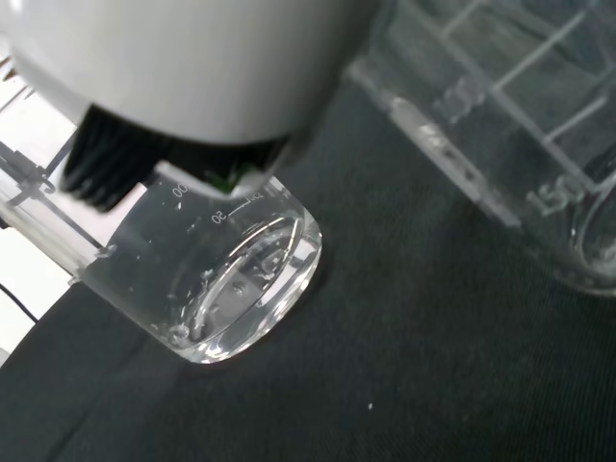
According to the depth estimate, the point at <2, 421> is 304 millimeters from the camera.
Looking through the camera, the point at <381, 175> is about 195 millimeters away.
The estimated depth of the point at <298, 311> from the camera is 167 millimeters.
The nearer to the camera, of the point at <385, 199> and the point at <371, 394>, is the point at <371, 394>.
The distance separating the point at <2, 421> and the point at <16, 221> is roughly 190 millimeters.
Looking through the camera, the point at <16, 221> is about 163 millimeters away.
